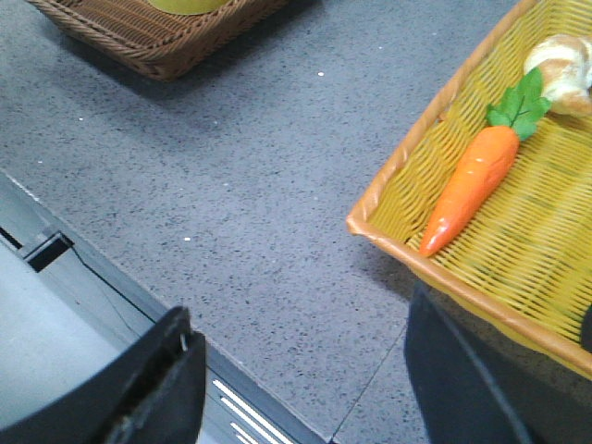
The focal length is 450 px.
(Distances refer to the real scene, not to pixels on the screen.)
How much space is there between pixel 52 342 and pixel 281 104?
103.1cm

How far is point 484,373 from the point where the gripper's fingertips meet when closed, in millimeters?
49

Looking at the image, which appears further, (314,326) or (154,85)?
(154,85)

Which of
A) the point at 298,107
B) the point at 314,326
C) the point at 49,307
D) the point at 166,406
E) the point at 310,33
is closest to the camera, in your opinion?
the point at 166,406

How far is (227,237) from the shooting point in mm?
370

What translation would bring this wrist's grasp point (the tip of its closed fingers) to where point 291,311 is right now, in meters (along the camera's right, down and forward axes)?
(-0.004, 0.041, 0.217)

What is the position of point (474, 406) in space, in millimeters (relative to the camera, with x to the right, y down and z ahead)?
(30, 32, 76)

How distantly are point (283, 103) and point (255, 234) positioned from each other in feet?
0.533

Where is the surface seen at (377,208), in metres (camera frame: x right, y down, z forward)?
(0.058, -0.002, 0.313)

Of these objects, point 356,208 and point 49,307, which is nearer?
point 356,208

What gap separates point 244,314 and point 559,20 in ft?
1.416

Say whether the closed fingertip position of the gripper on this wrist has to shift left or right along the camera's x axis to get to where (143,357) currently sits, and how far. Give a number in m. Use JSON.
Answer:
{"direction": "left", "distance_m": 0.031}

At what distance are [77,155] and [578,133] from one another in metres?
0.467

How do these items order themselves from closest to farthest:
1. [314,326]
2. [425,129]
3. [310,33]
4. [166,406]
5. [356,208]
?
[166,406]
[356,208]
[314,326]
[425,129]
[310,33]

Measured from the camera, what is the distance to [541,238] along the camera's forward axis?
1.201 ft

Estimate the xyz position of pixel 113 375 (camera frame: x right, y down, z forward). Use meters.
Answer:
(-0.032, 0.029, 0.081)

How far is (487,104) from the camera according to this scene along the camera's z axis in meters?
0.422

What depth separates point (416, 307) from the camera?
0.108 meters

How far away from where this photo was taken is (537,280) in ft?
1.126

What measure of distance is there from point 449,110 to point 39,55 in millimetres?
436

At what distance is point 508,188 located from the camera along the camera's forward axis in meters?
0.394

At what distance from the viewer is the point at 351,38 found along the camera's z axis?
1.756 feet

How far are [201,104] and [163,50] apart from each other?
0.069 metres

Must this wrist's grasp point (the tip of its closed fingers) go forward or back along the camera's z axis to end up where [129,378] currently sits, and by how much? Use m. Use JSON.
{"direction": "back", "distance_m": 0.037}

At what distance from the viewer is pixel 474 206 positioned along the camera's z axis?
14.09 inches

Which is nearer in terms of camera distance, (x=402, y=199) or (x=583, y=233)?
(x=402, y=199)

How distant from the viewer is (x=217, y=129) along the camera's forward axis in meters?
0.443
